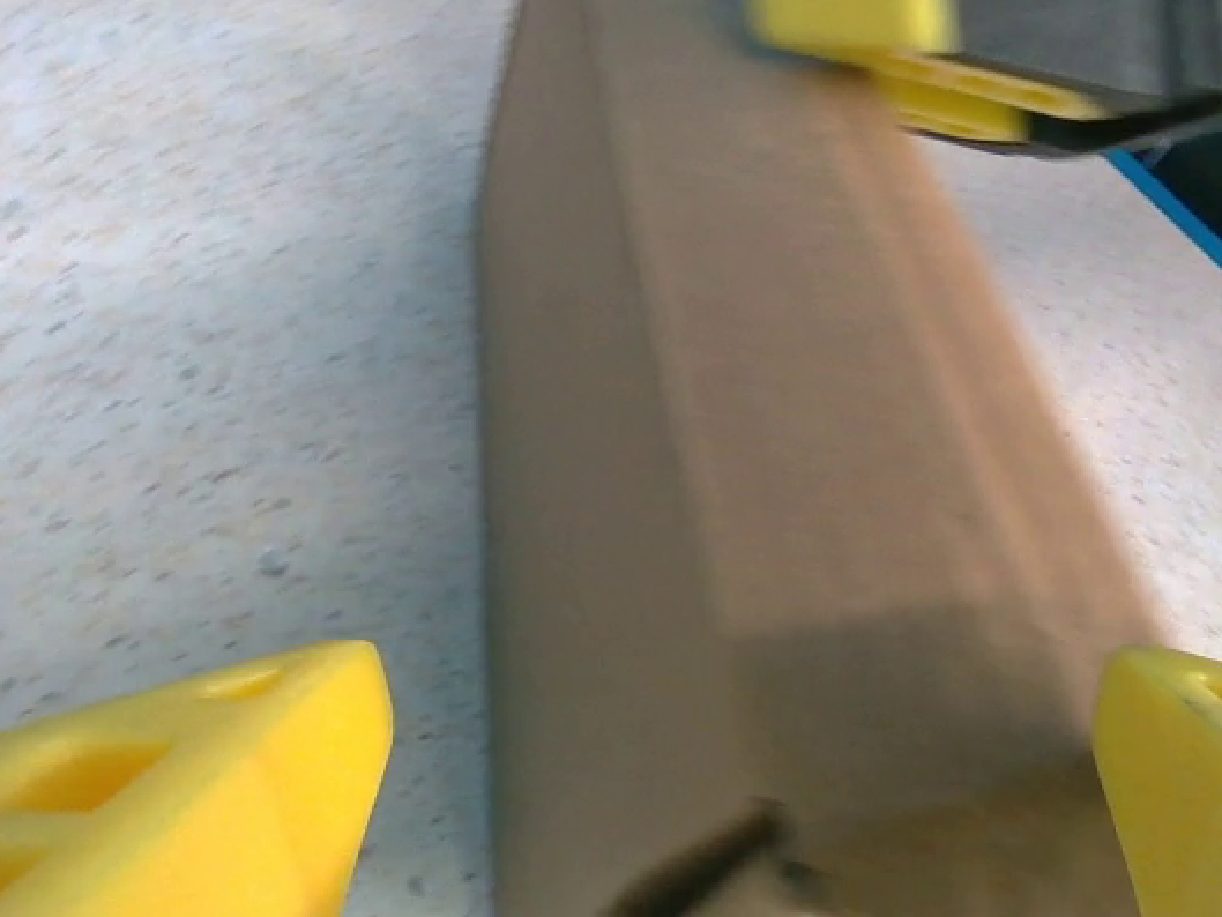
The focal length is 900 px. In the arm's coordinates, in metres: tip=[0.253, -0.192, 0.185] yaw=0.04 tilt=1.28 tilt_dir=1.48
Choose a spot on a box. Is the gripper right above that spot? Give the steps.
Box: pixel (728, 409)
Where the gripper would land: below the image
Gap right in the image ≈ 0.002 m
Gap up in the image ≈ 0.046 m
Image right, in the arm's axes = (cos(yaw), sin(yaw)) = (cos(0.04), sin(0.04)) = (0.999, 0.040)
Image up, in the arm's axes = (-sin(yaw), cos(yaw)) = (-0.040, 0.999)
Move = gap right × image right + gap up × image up = 0.002 × (0.999, 0.040) + 0.046 × (-0.040, 0.999) = (0.000, 0.046) m
Goal = tip + move = (0.253, -0.192) + (0.000, 0.046) = (0.253, -0.146) m
Distance to move = √(0.000² + 0.046²) = 0.046 m
Lined up (within 0.02 m)? 0.046 ≥ 0.02, so no
